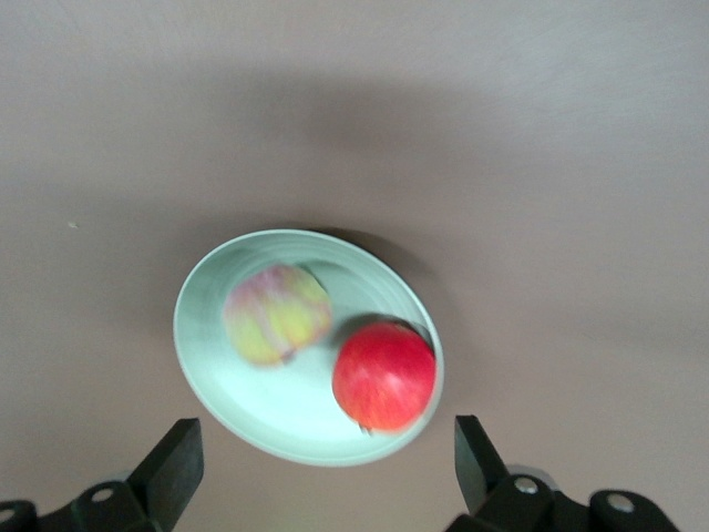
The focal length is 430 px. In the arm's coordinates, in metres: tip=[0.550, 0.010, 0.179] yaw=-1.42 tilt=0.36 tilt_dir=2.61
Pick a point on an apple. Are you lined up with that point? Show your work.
Apple: at (384, 366)
Going straight down, the gripper lands at: (389, 270)
Offset right in the image ≈ 0.002 m
Offset up in the image ≈ -0.058 m
Image right, in the arm's axes = (cos(yaw), sin(yaw)) = (cos(-1.42), sin(-1.42)) = (0.150, -0.989)
Image up, in the arm's axes = (-sin(yaw), cos(yaw)) = (0.989, 0.150)
Move = offset right · image right + offset up · image up = 0.002 · (0.150, -0.989) + (-0.058) · (0.989, 0.150) = (-0.057, -0.011) m
New position = tip + move = (0.550, 0.010) + (-0.057, -0.011) = (0.493, -0.001) m
Length of the move = √((-0.057)² + (-0.011)²) = 0.058 m
Lined up (within 0.02 m)? 0.058 ≥ 0.02, so no
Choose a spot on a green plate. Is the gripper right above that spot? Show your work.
Green plate: at (281, 409)
Going straight down, the gripper lands at: (389, 270)
Offset right in the image ≈ -0.100 m
Offset up in the image ≈ -0.156 m
Image right, in the arm's axes = (cos(yaw), sin(yaw)) = (cos(-1.42), sin(-1.42)) = (0.150, -0.989)
Image up, in the arm's axes = (-sin(yaw), cos(yaw)) = (0.989, 0.150)
Move = offset right · image right + offset up · image up = -0.100 · (0.150, -0.989) + (-0.156) · (0.989, 0.150) = (-0.169, 0.075) m
New position = tip + move = (0.550, 0.010) + (-0.169, 0.075) = (0.381, 0.085) m
Length of the move = √((-0.169)² + 0.075²) = 0.185 m
Lined up (within 0.02 m)? 0.185 ≥ 0.02, so no
